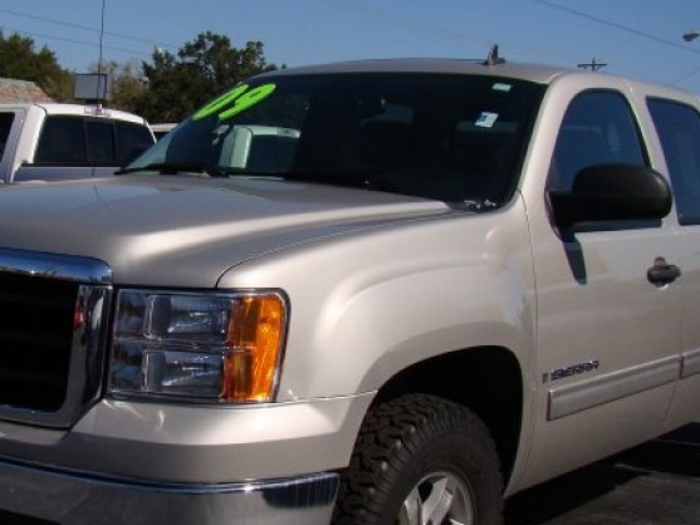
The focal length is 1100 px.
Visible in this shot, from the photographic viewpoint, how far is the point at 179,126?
4801mm

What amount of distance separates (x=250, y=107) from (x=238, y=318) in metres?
2.11

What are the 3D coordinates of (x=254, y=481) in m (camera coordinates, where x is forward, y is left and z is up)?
(2.55, 0.22, -0.51)

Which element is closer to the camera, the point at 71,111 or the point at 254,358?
the point at 254,358

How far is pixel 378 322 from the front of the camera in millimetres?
2871

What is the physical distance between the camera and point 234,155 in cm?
432

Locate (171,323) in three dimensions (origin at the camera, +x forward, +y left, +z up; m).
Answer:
(2.61, 0.43, -0.15)

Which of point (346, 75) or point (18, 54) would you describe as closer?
point (346, 75)

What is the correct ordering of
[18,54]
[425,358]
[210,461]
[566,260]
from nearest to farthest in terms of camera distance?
[210,461] → [425,358] → [566,260] → [18,54]

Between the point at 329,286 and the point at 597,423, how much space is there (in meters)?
1.70

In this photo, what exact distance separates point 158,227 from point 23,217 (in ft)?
1.37

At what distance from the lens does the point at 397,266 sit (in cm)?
301

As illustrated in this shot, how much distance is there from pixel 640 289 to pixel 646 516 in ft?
5.04

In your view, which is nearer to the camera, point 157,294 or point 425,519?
point 157,294

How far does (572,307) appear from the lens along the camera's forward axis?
3774 millimetres

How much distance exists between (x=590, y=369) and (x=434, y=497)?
1.00 meters

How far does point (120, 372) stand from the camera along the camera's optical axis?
2604 millimetres

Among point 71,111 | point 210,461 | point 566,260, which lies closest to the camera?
point 210,461

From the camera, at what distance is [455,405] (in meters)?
3.25

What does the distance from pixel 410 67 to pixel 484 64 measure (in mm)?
290

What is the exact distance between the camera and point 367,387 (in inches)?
110

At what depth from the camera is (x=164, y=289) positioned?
2618 millimetres

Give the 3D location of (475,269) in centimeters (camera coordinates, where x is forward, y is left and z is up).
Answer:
(331, -37, -2)
